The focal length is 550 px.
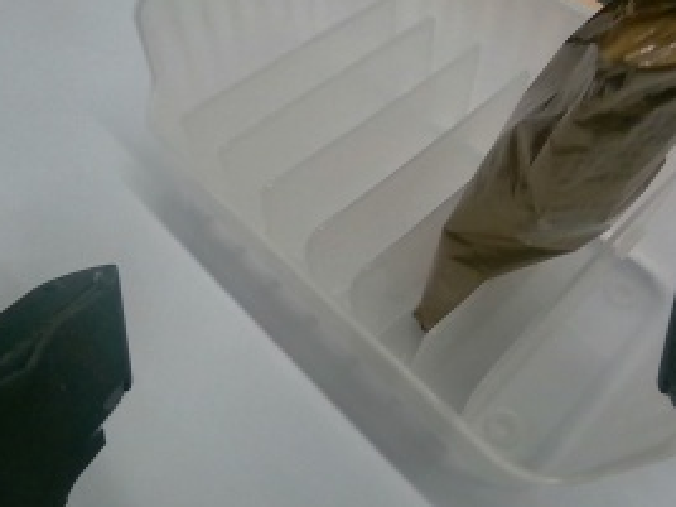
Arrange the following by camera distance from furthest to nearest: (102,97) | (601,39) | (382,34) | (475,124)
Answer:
(102,97), (382,34), (475,124), (601,39)

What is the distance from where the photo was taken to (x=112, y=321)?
0.082m

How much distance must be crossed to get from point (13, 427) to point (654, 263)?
0.262 metres

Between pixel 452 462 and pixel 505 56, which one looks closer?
pixel 452 462

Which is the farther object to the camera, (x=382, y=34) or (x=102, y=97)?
(x=102, y=97)

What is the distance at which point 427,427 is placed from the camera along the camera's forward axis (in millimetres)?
213

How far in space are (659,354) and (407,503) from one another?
0.411ft

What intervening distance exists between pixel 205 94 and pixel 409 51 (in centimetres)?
9.9

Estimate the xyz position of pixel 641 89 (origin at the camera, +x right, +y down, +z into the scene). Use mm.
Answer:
(56, -30, 99)

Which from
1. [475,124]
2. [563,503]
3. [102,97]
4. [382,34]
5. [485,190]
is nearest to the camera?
[485,190]

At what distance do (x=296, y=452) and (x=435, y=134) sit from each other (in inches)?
6.03

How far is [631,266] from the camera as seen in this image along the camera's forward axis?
0.251m

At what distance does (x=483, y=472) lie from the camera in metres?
0.201

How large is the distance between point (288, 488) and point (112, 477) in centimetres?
6.7

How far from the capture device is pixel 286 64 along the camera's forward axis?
24.5cm

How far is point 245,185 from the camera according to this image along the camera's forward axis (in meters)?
0.227

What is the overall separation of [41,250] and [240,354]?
11.3 cm

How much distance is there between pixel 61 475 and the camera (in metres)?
0.069

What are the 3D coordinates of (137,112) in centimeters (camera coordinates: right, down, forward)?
(-11.3, -7.9, 30.8)

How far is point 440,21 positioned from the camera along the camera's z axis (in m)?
0.261

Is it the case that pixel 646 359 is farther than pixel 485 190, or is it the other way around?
pixel 646 359

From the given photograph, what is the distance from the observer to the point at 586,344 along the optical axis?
23.5 cm

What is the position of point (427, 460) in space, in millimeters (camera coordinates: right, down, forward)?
(34, 79, 209)
